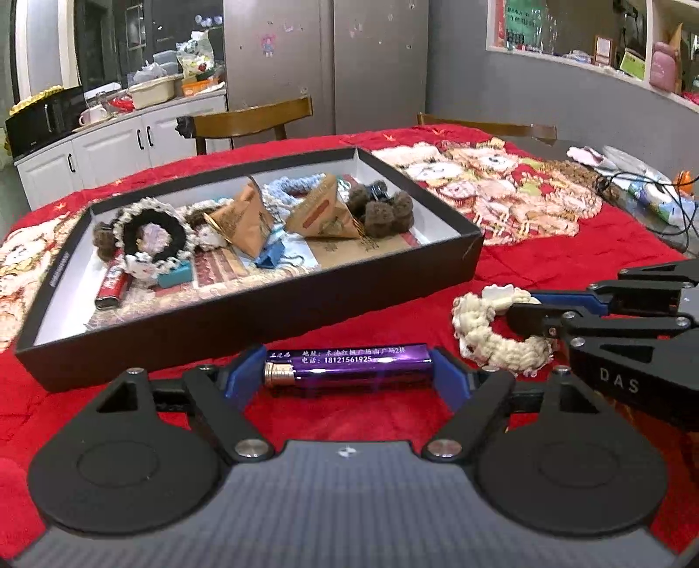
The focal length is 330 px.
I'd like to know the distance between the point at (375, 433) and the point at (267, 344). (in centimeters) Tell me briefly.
Taking depth into account, the point at (375, 433) and the point at (267, 344) are 8.0 centimeters apart.
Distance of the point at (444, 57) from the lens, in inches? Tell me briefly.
In this image, the depth of the point at (444, 57) is roughly 48.7 inches.
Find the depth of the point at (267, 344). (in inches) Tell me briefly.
The point at (267, 344) appears at a camera distance of 7.2 inches.
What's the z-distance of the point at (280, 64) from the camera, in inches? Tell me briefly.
Along the camera's viewing axis, the point at (280, 64) is 43.4 inches out.
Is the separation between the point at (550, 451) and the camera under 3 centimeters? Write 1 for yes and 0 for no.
0
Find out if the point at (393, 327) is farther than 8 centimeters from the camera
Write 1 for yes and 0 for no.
1
